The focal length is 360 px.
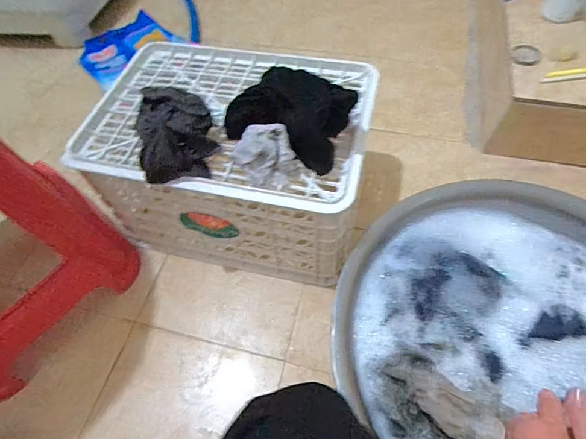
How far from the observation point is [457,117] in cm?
95.7

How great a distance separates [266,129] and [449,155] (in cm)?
55.1

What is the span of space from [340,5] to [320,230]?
3.615 feet

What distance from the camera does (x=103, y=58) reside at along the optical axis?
3.721 feet

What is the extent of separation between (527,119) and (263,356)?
0.741 m

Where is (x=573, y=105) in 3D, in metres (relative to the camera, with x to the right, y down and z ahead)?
(0.536, -0.219, 0.695)

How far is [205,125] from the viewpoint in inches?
22.32

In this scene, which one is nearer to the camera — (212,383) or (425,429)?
(425,429)

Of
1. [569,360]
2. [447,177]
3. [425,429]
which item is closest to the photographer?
[425,429]

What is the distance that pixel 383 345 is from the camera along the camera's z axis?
0.526 metres

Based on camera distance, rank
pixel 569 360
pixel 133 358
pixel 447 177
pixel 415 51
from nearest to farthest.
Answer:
pixel 569 360
pixel 133 358
pixel 447 177
pixel 415 51

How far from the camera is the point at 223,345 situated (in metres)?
0.680

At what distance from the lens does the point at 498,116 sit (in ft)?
2.710

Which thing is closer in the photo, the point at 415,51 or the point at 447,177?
the point at 447,177

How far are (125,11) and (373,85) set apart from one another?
1096 millimetres

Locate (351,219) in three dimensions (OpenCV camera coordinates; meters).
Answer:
(0.128, 0.001, 0.790)

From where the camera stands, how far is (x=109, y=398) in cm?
64.9

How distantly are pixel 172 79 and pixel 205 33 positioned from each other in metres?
0.596

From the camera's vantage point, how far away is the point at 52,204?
2.161 ft

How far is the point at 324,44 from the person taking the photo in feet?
3.820

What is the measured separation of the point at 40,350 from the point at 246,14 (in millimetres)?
1162

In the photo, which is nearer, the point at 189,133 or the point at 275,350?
the point at 189,133

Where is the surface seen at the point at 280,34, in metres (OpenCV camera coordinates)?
(-0.041, -0.610, 1.195)
